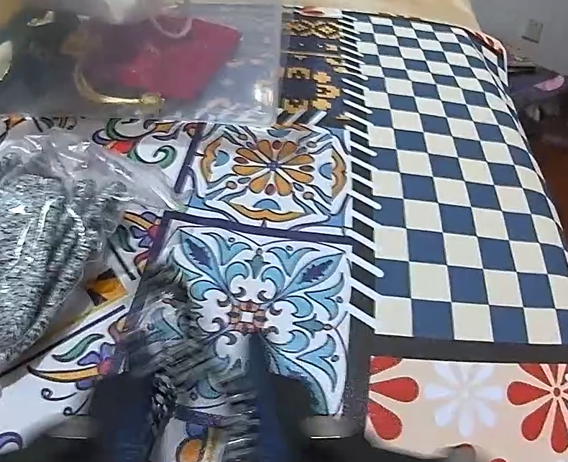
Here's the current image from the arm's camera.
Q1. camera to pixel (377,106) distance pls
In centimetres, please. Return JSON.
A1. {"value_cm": 21.0}

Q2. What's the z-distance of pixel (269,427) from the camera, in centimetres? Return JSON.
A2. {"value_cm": 8.2}

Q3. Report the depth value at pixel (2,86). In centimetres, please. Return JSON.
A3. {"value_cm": 17.9}

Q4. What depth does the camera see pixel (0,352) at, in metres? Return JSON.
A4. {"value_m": 0.104}

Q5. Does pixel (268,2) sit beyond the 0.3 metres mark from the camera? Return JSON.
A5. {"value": false}

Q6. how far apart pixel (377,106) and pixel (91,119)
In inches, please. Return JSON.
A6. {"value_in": 5.5}

